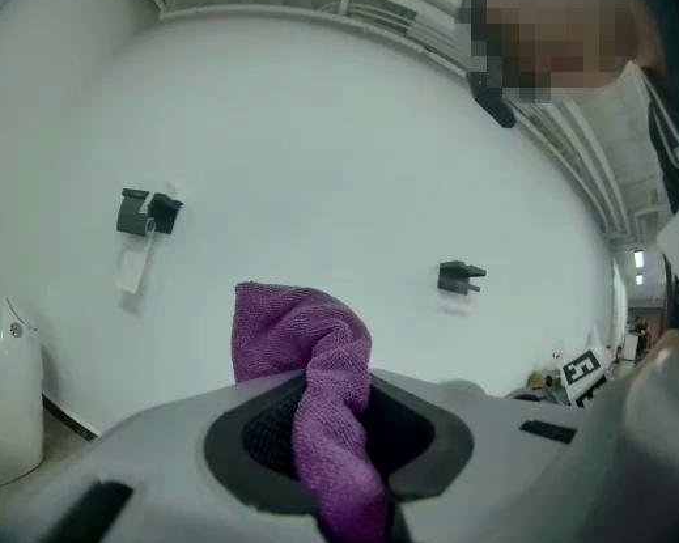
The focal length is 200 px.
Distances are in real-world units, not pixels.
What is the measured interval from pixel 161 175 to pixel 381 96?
1.009 meters

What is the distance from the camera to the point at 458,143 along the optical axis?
852 millimetres

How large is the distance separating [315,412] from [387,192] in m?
0.759

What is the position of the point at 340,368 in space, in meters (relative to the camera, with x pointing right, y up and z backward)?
(0.001, -0.046, -0.088)

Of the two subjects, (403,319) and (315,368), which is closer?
(315,368)

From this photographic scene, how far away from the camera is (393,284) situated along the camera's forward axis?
26.78 inches

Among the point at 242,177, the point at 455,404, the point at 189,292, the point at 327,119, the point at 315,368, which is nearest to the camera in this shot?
the point at 455,404

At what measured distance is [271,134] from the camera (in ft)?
2.059

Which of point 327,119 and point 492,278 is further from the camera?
point 492,278

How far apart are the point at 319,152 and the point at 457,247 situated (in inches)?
26.34

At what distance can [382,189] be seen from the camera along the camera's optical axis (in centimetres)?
71.0

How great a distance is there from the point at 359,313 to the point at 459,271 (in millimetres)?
417

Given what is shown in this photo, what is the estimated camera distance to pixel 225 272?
1.828 ft

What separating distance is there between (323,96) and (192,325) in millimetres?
1027

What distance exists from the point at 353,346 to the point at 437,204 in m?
0.845

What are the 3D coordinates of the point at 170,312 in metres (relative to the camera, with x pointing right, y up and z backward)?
(-0.532, -0.127, -0.500)

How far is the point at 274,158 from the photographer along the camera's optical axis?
623 mm

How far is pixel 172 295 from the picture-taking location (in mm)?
506

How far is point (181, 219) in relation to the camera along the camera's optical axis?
0.529 m

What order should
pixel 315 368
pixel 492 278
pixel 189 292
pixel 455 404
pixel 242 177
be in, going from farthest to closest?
pixel 492 278 > pixel 242 177 > pixel 189 292 > pixel 315 368 > pixel 455 404

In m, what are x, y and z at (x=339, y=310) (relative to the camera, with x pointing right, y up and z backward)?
(0.000, -0.022, -0.111)

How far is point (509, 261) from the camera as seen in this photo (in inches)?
33.72

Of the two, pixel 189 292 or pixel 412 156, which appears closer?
pixel 189 292
